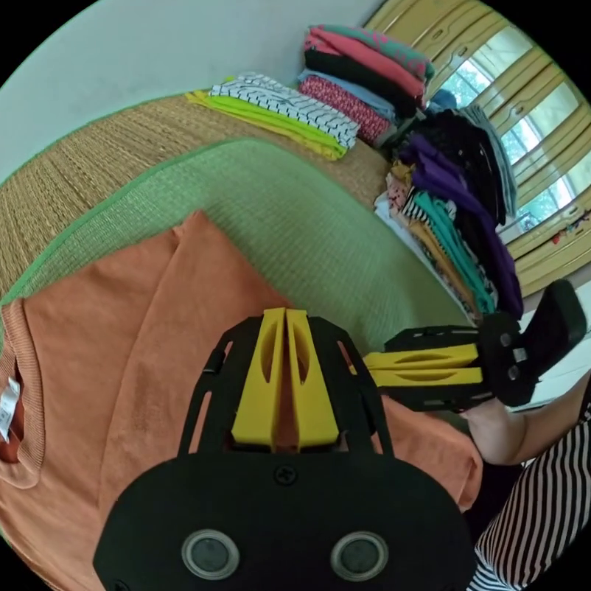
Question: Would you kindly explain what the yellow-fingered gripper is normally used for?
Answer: It is normally used for grasping and moving objects.

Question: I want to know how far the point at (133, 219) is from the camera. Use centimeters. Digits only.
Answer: 17.9

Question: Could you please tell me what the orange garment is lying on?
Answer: On a green mat.

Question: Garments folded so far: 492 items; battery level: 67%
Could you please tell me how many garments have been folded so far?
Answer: 492 items.

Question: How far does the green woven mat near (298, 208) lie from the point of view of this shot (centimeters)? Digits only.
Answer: 28.8

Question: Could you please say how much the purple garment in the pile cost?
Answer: Sorry, I can't tell its price from the photo.

